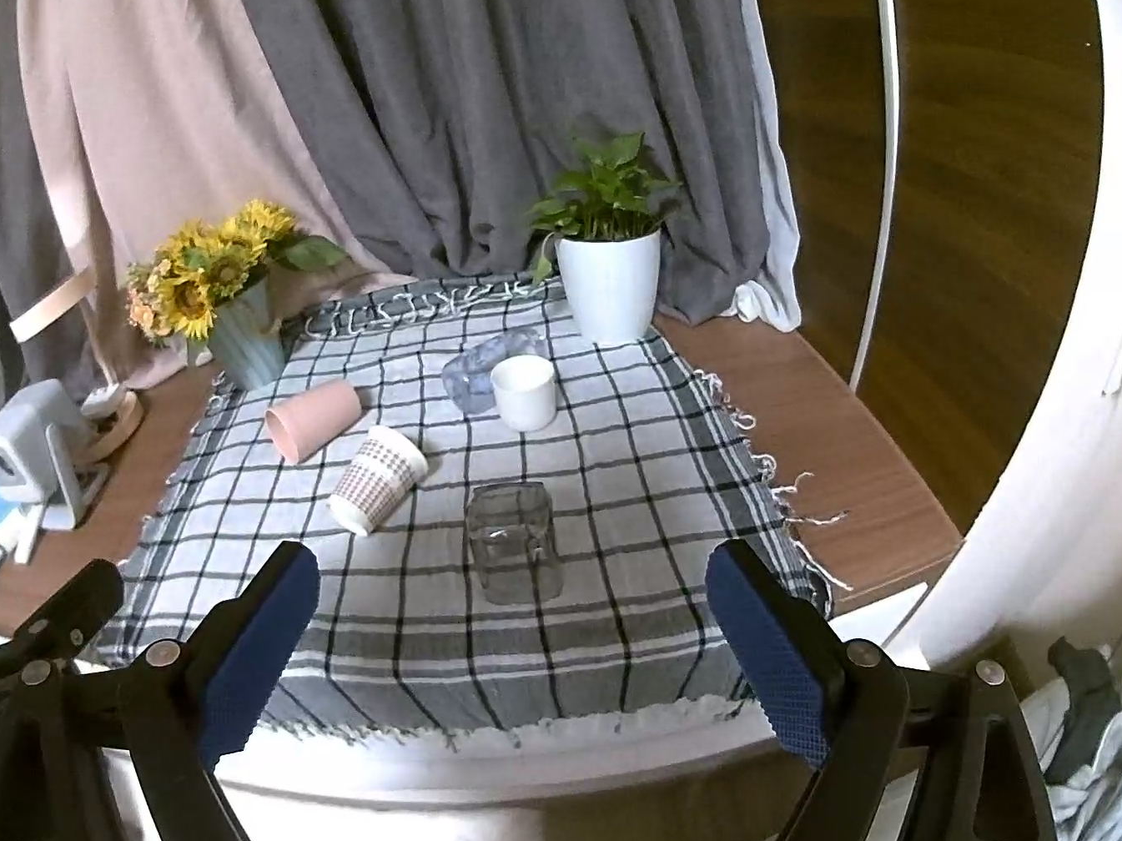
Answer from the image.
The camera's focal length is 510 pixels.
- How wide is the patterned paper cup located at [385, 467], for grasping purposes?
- Roughly 0.061 m.
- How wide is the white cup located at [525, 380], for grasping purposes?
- Roughly 0.067 m.
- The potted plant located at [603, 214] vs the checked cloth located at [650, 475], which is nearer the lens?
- The checked cloth.
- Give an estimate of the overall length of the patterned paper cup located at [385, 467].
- Roughly 0.104 m.
